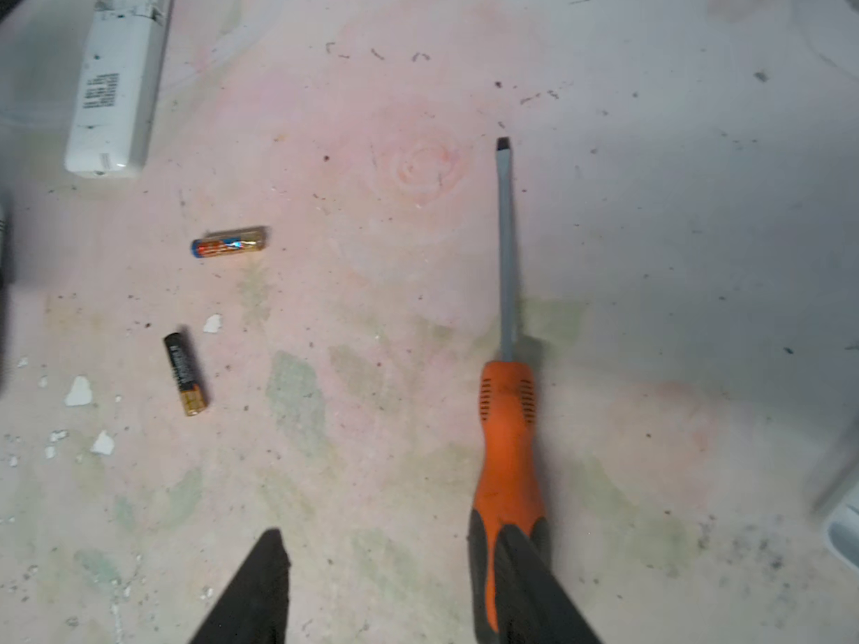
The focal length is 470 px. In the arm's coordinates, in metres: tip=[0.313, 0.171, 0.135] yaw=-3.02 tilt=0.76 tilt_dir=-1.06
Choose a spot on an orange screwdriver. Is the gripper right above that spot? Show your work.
Orange screwdriver: at (508, 447)
Going straight down, the gripper lands at: (473, 468)
Offset right in the image ≈ 0.016 m
Offset up in the image ≈ 0.011 m
Image right, in the arm's axes = (cos(yaw), sin(yaw)) = (cos(-3.02), sin(-3.02)) = (-0.993, -0.121)
Image up, in the arm's axes = (-sin(yaw), cos(yaw)) = (0.121, -0.993)
Move = offset right × image right + offset up × image up = 0.016 × (-0.993, -0.121) + 0.011 × (0.121, -0.993) = (-0.015, -0.013) m
New position = tip + move = (0.313, 0.171) + (-0.015, -0.013) = (0.298, 0.158) m
Distance to move = √((-0.015)² + (-0.013)²) = 0.01985 m
Lined up (within 0.02 m)? 0.01985 < 0.02, so yes
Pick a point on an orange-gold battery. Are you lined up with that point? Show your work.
Orange-gold battery: at (230, 244)
Going straight down, the gripper lands at: (473, 468)
Offset right in the image ≈ -0.125 m
Offset up in the image ≈ 0.104 m
Image right, in the arm's axes = (cos(yaw), sin(yaw)) = (cos(-3.02), sin(-3.02)) = (-0.993, -0.121)
Image up, in the arm's axes = (-sin(yaw), cos(yaw)) = (0.121, -0.993)
Move = offset right × image right + offset up × image up = -0.125 × (-0.993, -0.121) + 0.104 × (0.121, -0.993) = (0.137, -0.088) m
New position = tip + move = (0.313, 0.171) + (0.137, -0.088) = (0.450, 0.083) m
Distance to move = √(0.137² + (-0.088)²) = 0.163 m
Lined up (within 0.02 m)? 0.163 ≥ 0.02, so no
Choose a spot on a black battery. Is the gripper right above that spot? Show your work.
Black battery: at (186, 385)
Going straight down, the gripper lands at: (473, 468)
Offset right in the image ≈ -0.150 m
Offset up in the image ≈ 0.034 m
Image right, in the arm's axes = (cos(yaw), sin(yaw)) = (cos(-3.02), sin(-3.02)) = (-0.993, -0.121)
Image up, in the arm's axes = (-sin(yaw), cos(yaw)) = (0.121, -0.993)
Move = offset right × image right + offset up × image up = -0.150 × (-0.993, -0.121) + 0.034 × (0.121, -0.993) = (0.153, -0.016) m
New position = tip + move = (0.313, 0.171) + (0.153, -0.016) = (0.466, 0.155) m
Distance to move = √(0.153² + (-0.016)²) = 0.154 m
Lined up (within 0.02 m)? 0.154 ≥ 0.02, so no
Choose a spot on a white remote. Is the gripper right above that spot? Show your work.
White remote: at (120, 74)
Going straight down, the gripper lands at: (473, 468)
Offset right in the image ≈ -0.208 m
Offset up in the image ≈ 0.215 m
Image right, in the arm's axes = (cos(yaw), sin(yaw)) = (cos(-3.02), sin(-3.02)) = (-0.993, -0.121)
Image up, in the arm's axes = (-sin(yaw), cos(yaw)) = (0.121, -0.993)
Move = offset right × image right + offset up × image up = -0.208 × (-0.993, -0.121) + 0.215 × (0.121, -0.993) = (0.233, -0.188) m
New position = tip + move = (0.313, 0.171) + (0.233, -0.188) = (0.546, -0.017) m
Distance to move = √(0.233² + (-0.188)²) = 0.299 m
Lined up (within 0.02 m)? 0.299 ≥ 0.02, so no
